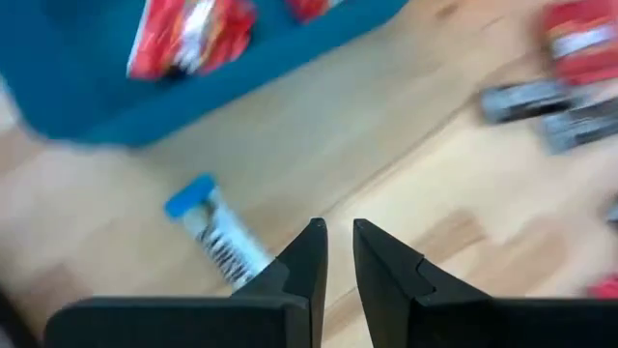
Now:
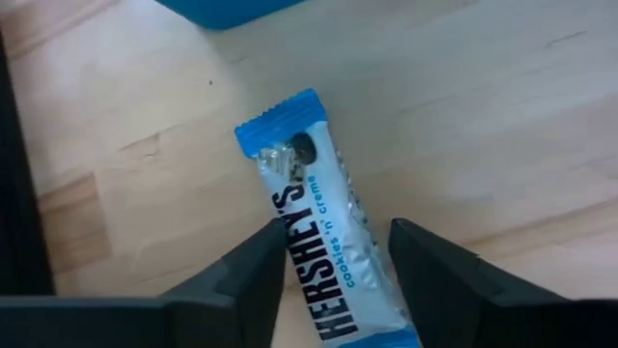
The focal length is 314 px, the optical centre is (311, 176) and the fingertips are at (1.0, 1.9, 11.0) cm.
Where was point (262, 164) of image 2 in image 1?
[186, 220]
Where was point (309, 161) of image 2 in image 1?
[213, 211]
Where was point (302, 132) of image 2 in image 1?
[205, 198]
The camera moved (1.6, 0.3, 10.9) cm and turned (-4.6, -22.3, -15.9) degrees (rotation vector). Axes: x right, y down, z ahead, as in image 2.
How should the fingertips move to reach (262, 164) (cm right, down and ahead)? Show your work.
Same point in image 1: (186, 220)
Lens distortion: small
Corrected for the turn = (186, 220) rotated by (4.6, 22.3, 15.9) degrees = (310, 175)
Disparity in x = 310 - 262 = 48 px
Pixels from centre = 310 - 311 = -1 px
Depth = (focal length * move right - pixels from centre * move ahead) / disparity = (314 * 1.6 - (-1) * 10.9) / 48 = (502.4 - (-10.9)) / 48 = 513.3 / 48 = 10.7 cm
Right of the camera = (x - centre x) * depth / focal length = (262 - 311) * 10.7 / 314 = -1.7 cm
Down from the camera = (y - centre y) * depth / focal length = (164 - 176) * 10.7 / 314 = -0.4 cm
From the fingertips = (right, down, depth) - fingertips = (-1.7, -0.4, 10.7) - (1.0, 1.9, 11.0) = (-2.7, -2.3, -0.3) cm
Between the fingers? no
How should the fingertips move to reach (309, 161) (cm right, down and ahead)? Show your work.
Same point in image 1: (213, 211)
Lens distortion: small, but the parallax is too slight for a reliable depth
Estimated depth: about 10.1 cm
Right of the camera = (x - centre x) * depth / focal length = (309 - 311) * 10.1 / 314 = -0.1 cm
Down from the camera = (y - centre y) * depth / focal length = (161 - 176) * 10.1 / 314 = -0.5 cm
From the fingertips = (right, down, depth) - fingertips = (-0.1, -0.5, 10.1) - (1.0, 1.9, 11.0) = (-1.1, -2.4, -0.9) cm
Between the fingers? no
